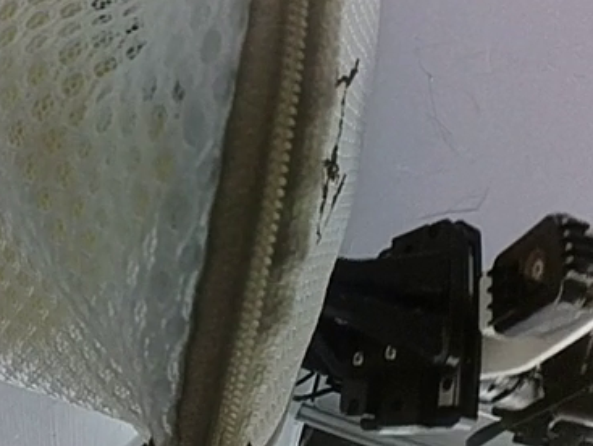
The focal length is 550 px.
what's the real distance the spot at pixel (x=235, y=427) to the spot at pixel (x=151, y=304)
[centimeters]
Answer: 2.1 cm.
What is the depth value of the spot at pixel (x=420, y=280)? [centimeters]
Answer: 24.0 cm.
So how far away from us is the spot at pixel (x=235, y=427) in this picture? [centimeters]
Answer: 7.4 cm.
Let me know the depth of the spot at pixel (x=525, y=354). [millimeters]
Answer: 221 mm.
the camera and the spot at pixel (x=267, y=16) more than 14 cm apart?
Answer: No.
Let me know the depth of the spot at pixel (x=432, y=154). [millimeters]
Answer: 777 mm.
